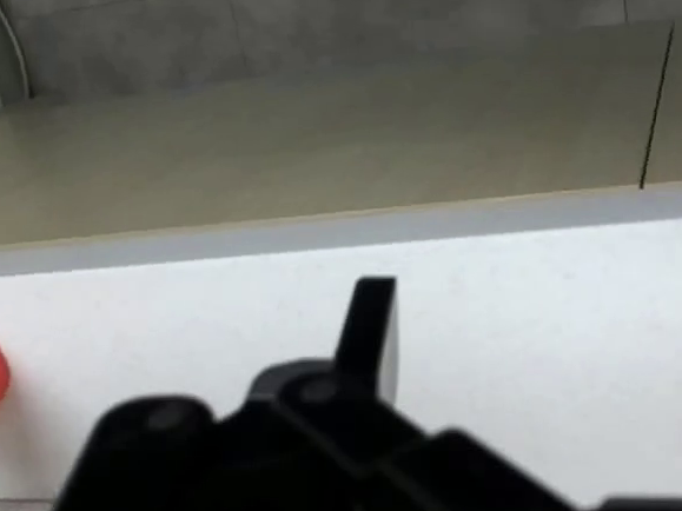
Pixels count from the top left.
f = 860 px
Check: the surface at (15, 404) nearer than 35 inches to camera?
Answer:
yes
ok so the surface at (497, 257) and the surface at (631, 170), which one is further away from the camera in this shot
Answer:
the surface at (631, 170)
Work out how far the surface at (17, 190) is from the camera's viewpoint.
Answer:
33.3 inches
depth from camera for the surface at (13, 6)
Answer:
62.2 inches
